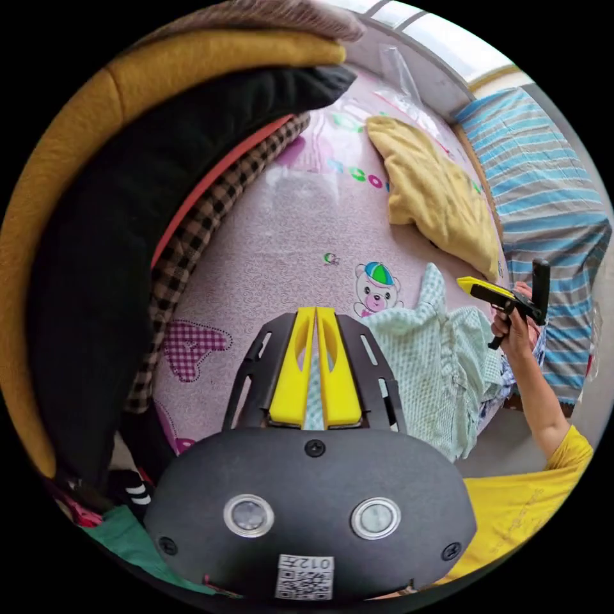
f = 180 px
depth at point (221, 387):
24.8 centimeters.
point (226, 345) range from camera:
25.2 centimeters.
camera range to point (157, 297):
17.0 centimeters.
